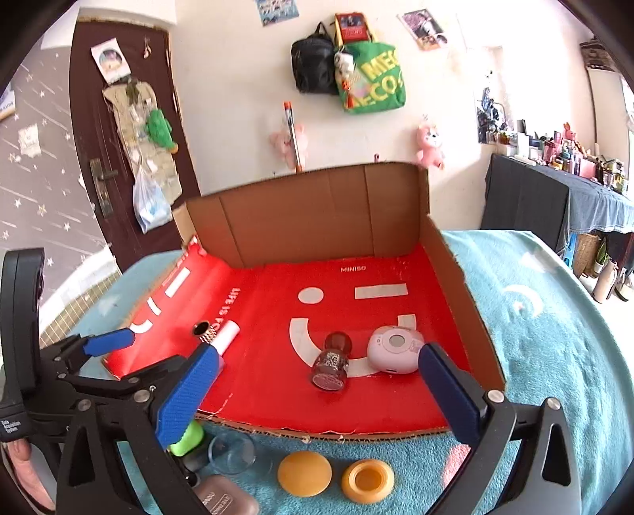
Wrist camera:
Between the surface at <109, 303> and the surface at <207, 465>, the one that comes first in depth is the surface at <207, 465>.
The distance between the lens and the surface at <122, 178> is thirty inches.
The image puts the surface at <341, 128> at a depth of forty-four inches.
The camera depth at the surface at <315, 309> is eleven inches.
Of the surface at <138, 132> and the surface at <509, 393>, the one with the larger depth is the surface at <138, 132>.
